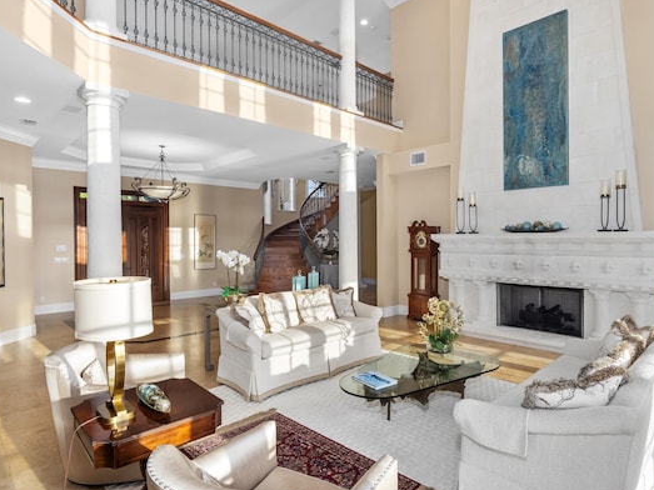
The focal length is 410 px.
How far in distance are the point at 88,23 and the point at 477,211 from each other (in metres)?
6.09

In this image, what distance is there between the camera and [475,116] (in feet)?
23.3

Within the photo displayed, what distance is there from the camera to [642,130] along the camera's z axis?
5.34 m

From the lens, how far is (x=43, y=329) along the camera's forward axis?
749cm

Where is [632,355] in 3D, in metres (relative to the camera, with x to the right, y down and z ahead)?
(2.05, 0.74, 2.66)

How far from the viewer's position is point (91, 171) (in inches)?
186

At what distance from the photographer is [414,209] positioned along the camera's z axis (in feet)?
27.8

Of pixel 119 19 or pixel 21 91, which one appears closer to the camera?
pixel 21 91

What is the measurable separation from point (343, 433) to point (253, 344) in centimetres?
124

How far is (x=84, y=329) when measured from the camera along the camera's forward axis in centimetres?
220

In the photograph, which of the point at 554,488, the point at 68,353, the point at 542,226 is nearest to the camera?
the point at 554,488

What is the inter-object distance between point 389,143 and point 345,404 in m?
5.76

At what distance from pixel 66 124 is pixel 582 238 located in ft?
24.9

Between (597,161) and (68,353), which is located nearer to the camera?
(68,353)

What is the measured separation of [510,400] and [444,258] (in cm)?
481

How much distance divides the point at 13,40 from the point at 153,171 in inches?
260

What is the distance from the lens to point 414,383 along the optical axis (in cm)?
334

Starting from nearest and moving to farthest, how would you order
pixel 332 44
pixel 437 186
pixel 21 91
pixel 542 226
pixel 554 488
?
pixel 554 488 → pixel 21 91 → pixel 542 226 → pixel 437 186 → pixel 332 44

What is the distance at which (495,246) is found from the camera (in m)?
6.56

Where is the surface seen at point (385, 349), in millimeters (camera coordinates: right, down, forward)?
(845, 1484, 5816)

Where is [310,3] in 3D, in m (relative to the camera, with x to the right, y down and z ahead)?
(-0.32, -4.97, 8.43)

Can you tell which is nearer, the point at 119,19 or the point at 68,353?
the point at 68,353

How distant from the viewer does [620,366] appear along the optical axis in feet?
7.56
